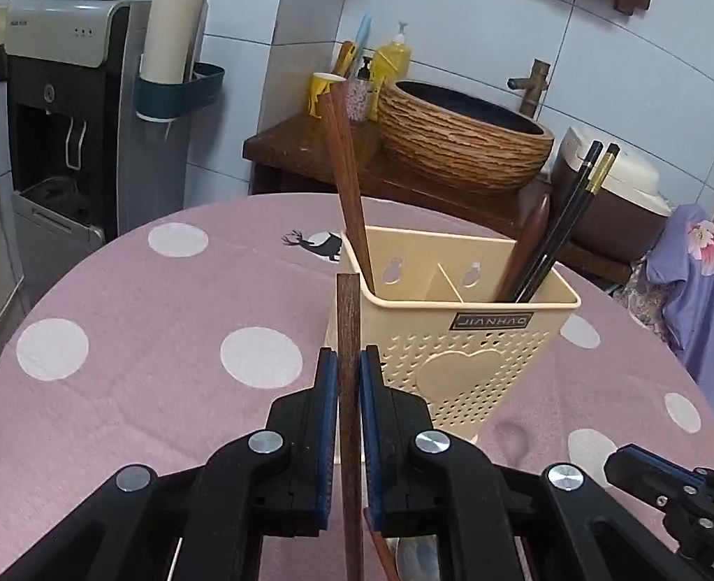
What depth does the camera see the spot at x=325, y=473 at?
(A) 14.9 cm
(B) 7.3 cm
B
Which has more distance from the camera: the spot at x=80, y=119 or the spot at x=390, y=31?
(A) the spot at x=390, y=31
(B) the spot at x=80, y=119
A
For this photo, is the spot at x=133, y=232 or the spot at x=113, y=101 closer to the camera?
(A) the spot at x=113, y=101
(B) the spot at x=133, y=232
B
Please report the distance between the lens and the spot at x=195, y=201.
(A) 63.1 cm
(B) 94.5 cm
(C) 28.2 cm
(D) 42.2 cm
B
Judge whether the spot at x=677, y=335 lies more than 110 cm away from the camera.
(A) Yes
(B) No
B
